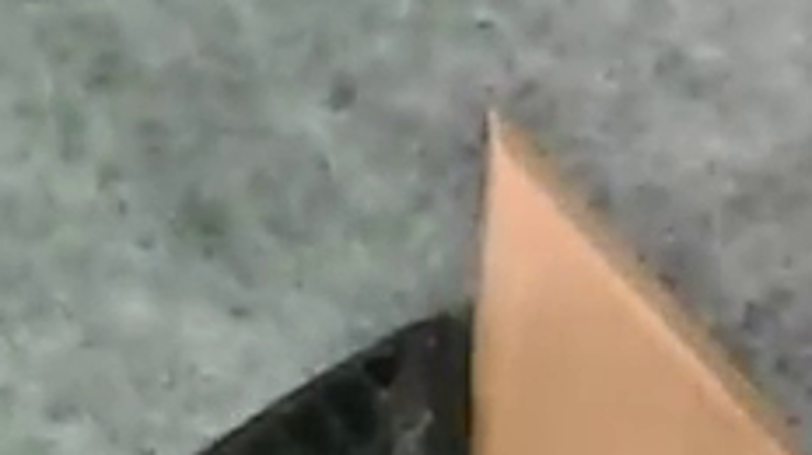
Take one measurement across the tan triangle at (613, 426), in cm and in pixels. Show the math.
Physical size ≈ 2.2 cm
Edge pixels: (472, 416), (783, 440)
Apparent size = √((783 - 472)² + (440 - 416)²) = 312 px
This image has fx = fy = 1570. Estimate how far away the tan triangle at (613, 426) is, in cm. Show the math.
Depth = focal length · physical size / apparent size = 1570 · 2.2 / 312 = 11.1 cm
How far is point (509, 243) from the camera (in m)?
0.106
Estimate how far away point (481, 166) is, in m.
0.111
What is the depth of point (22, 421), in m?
0.119
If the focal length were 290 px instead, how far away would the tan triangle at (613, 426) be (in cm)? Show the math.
Depth = focal length · physical size / apparent size = 290 · 2.2 / 312 = 2.0 cm
